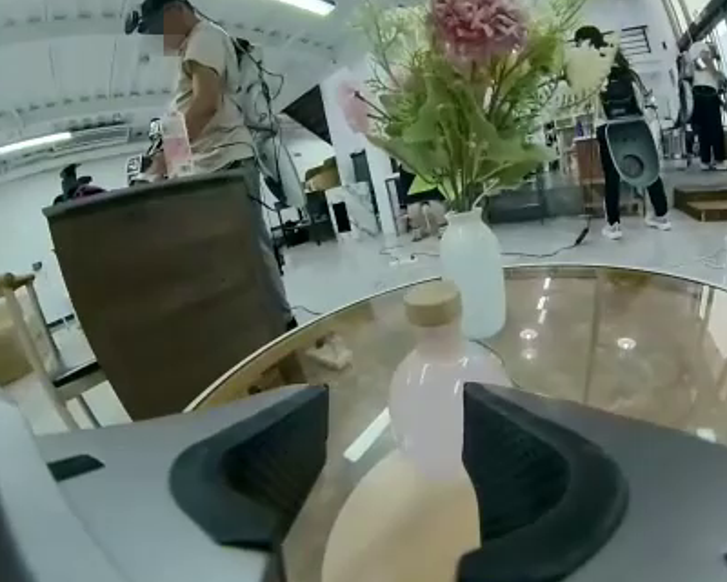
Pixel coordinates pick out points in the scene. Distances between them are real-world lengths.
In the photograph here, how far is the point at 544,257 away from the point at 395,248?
4.797ft

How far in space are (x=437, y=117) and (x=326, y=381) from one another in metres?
0.343

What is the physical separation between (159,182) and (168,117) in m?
0.181

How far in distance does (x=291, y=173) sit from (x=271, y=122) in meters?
0.254

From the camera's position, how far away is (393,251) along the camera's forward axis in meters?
2.576

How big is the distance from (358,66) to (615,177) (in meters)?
3.396

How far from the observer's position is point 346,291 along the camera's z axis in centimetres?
188.7

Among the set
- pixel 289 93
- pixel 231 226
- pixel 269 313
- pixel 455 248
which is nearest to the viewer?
pixel 455 248

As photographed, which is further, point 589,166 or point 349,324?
point 589,166

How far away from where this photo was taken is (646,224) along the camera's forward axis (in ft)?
4.718

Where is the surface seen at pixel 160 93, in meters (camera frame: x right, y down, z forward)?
(-3.056, -2.708, 2.946)

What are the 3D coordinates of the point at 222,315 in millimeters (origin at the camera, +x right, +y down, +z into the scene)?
(-362, 69, 686)

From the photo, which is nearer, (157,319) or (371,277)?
(157,319)

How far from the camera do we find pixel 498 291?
0.255 meters

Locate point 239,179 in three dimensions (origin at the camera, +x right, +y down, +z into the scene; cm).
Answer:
(-33.8, -28.8, 67.1)

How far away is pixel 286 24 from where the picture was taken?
229.1cm

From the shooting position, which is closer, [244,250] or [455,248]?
[455,248]

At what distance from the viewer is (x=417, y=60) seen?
15.4 cm

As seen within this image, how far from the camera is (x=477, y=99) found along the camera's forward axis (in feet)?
0.506

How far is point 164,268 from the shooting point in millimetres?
569

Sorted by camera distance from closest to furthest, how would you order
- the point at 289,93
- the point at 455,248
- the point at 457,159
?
1. the point at 457,159
2. the point at 455,248
3. the point at 289,93

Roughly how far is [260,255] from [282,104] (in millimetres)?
4943

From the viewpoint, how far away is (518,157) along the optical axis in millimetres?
174
